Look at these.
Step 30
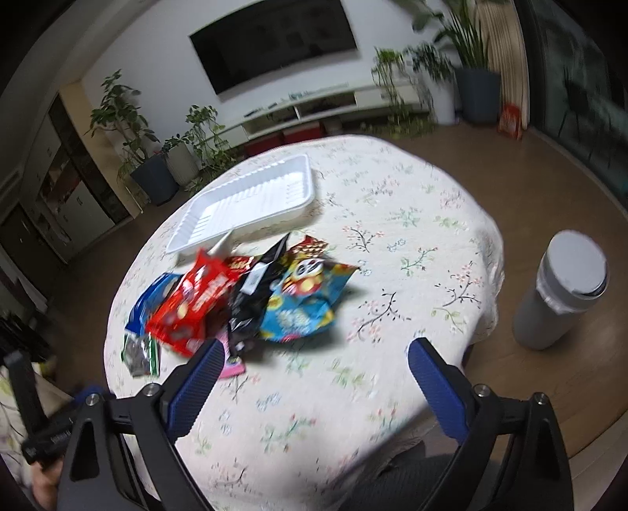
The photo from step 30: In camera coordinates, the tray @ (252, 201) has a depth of 0.400 m.
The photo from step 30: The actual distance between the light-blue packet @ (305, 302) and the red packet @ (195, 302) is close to 0.102 m.
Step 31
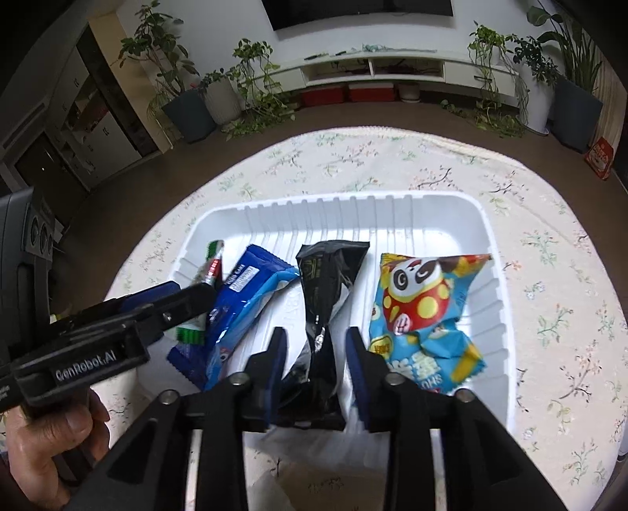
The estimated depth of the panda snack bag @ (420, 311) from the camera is 0.101 m.
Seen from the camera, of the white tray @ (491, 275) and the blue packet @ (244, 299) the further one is the blue packet.
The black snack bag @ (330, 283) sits 0.137 m from the camera.
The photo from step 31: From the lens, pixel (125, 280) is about 0.252 m away.
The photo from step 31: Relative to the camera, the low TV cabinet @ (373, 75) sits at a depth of 1.154 m.
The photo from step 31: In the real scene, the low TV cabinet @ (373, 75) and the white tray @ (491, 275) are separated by 1.686 m, point to point.
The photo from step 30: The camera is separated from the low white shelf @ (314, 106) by 1.671 m.
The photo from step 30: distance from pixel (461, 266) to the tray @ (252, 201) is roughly 0.343 m
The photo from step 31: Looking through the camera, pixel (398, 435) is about 0.051 m away.
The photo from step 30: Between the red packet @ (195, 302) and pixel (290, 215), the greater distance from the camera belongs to pixel (290, 215).
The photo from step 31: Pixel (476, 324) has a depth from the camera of 0.124 m.
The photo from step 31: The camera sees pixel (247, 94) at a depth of 1.365 m.
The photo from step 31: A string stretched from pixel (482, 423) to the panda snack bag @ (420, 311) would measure 0.060 m.
